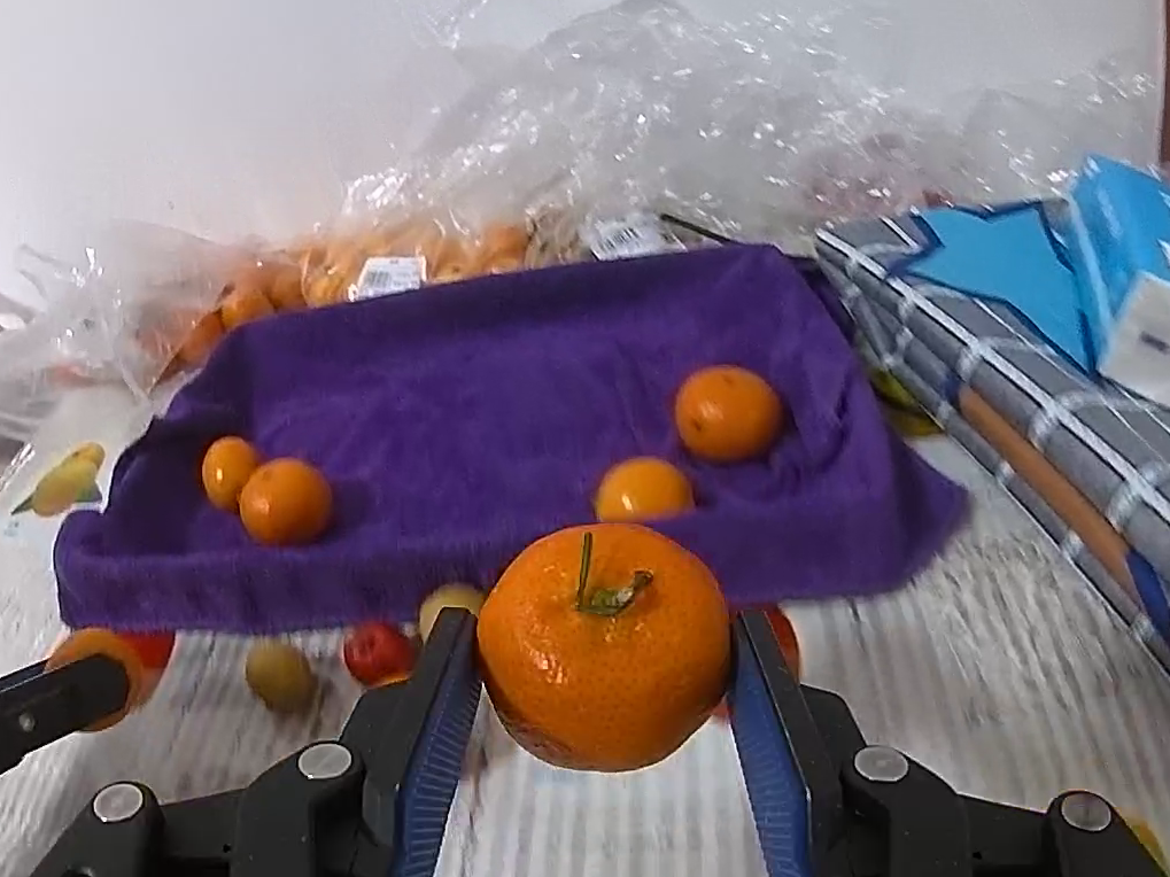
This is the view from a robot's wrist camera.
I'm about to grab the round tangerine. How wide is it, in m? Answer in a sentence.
The round tangerine measures 0.040 m across.
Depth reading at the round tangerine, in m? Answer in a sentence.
The range from the camera to the round tangerine is 0.098 m.
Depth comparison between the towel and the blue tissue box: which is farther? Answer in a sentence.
In terms of distance to the camera, between the towel and the blue tissue box the larger belongs to the towel.
